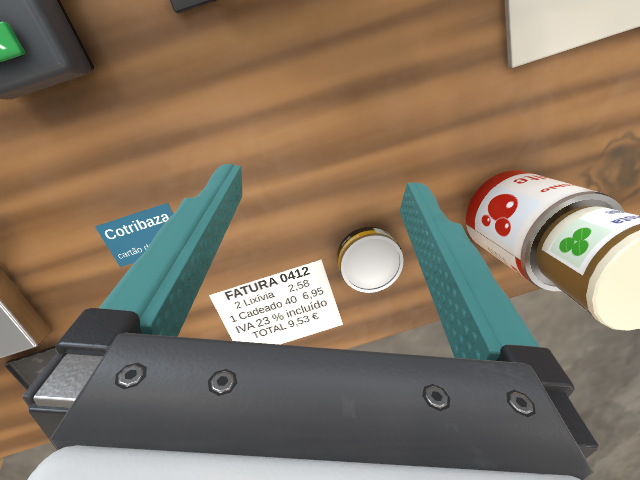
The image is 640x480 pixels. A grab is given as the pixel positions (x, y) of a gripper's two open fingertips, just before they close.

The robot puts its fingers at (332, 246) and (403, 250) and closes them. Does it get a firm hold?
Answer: Yes

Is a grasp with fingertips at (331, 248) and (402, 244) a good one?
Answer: Yes

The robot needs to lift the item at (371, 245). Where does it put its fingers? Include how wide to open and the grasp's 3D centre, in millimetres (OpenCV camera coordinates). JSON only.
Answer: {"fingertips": [[335, 272], [399, 238]], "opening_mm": 90, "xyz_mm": [58, 19, 409]}

